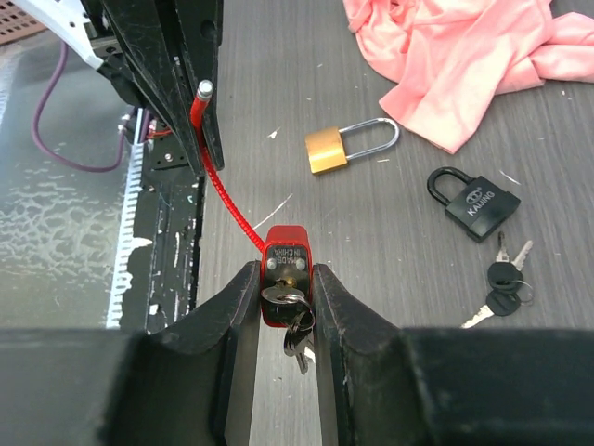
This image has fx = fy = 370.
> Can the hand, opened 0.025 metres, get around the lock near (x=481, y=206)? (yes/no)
No
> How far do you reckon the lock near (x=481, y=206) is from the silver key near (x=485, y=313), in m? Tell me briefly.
Around 0.105 metres.
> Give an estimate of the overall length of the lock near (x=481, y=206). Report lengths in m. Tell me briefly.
About 0.087 metres.
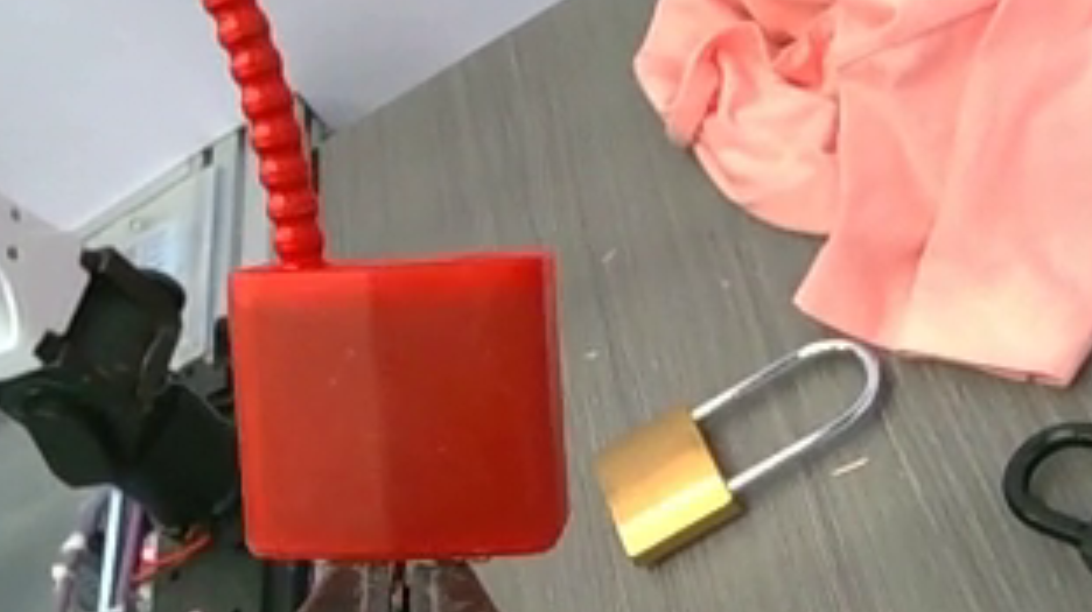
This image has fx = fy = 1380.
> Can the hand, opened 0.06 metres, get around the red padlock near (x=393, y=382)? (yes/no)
Yes
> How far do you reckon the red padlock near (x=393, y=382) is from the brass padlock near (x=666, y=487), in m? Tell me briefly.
Around 0.397 metres.
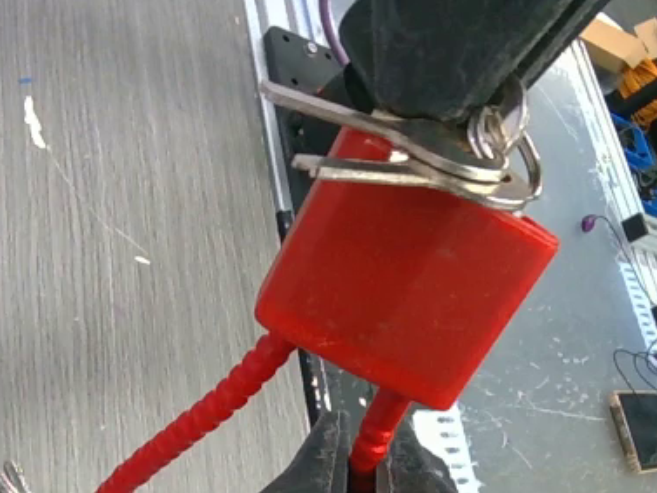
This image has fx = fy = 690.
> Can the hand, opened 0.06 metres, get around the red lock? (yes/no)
Yes
